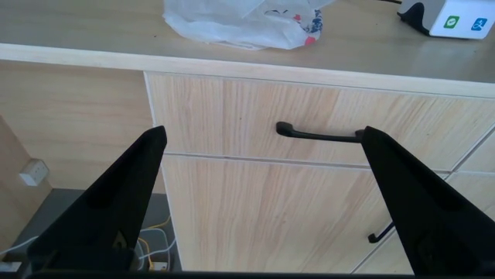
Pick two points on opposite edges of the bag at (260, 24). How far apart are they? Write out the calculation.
True span ≈ 18.8 cm
Edges: (169, 24), (322, 24)
Span in pixels = 322 - 169 = 153 px
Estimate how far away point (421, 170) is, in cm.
9.3
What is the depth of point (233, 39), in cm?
28.4
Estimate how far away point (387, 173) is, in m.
0.109
